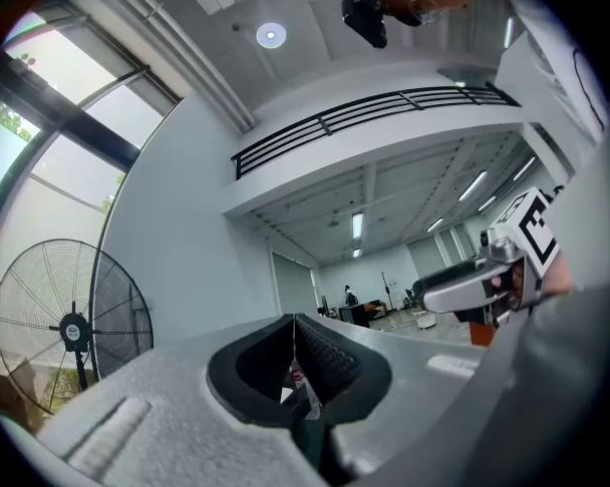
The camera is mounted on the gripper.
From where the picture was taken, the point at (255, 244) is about eight feet away.
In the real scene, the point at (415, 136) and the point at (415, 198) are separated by eight feet, point to point.
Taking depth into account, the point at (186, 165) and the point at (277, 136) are five feet apart.
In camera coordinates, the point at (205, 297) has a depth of four feet.
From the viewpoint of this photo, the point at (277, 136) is seven feet away.
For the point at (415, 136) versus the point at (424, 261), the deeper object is the point at (424, 261).
